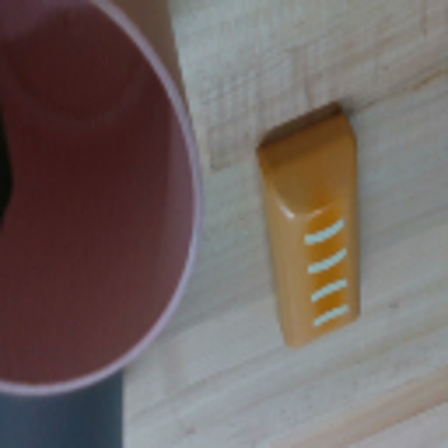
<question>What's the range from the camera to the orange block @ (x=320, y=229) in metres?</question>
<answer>0.206 m</answer>
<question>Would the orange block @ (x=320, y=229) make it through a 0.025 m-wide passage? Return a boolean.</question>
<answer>false</answer>
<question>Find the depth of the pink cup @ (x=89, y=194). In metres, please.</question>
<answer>0.145 m</answer>
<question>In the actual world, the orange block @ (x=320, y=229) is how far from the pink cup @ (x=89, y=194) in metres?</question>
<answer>0.110 m</answer>
